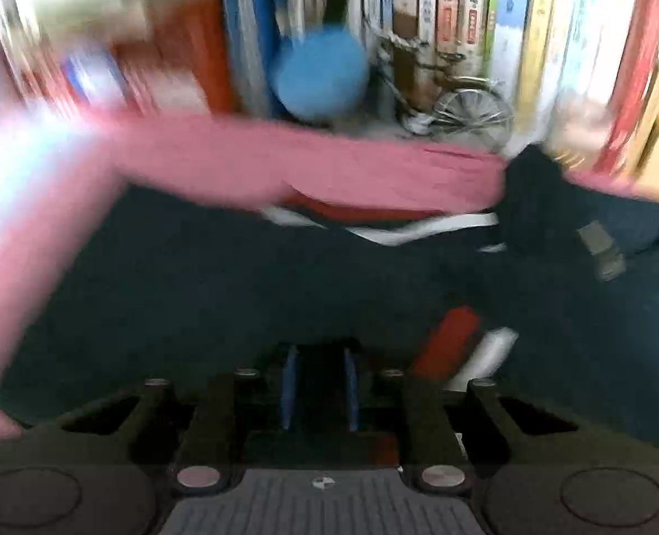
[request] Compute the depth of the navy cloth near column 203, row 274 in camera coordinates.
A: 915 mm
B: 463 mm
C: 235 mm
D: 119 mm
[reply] C: 235 mm
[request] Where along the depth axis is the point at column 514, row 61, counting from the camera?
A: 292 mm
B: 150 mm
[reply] A: 292 mm
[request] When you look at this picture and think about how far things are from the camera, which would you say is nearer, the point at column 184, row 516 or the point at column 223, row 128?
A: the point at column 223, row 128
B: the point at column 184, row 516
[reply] B: the point at column 184, row 516
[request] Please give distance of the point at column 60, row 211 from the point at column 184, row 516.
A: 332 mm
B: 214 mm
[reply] A: 332 mm
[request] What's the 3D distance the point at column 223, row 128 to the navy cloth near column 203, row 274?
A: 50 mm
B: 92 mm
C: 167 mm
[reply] C: 167 mm
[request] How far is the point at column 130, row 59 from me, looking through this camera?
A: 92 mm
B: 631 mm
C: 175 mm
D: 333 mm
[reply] D: 333 mm
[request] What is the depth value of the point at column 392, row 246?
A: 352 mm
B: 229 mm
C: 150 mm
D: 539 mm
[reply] B: 229 mm
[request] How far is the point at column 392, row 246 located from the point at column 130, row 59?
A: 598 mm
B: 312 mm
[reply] B: 312 mm
